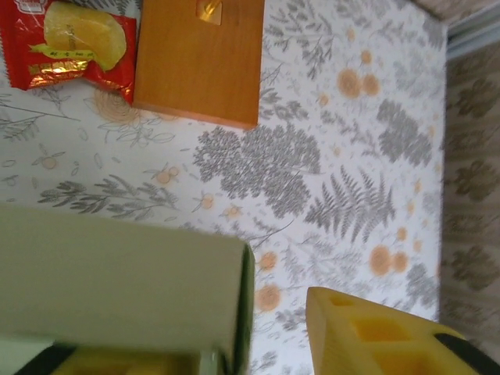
Query: How far is the snack packet from my fingertips? Use a full sentence.
Result: The gap from the gripper tips to the snack packet is around 24.8 centimetres.
Query: Is my end effector aligned on the wooden board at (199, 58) inside 3 centimetres? Write 1 for yes and 0 for no.
Result: 0
Query: The wooden board: how far in front of the fingers, along the direction the hand points? Use a full sentence.
Result: Depth-wise, along the approach, the wooden board lies in front of the fingers by 23.9 centimetres.
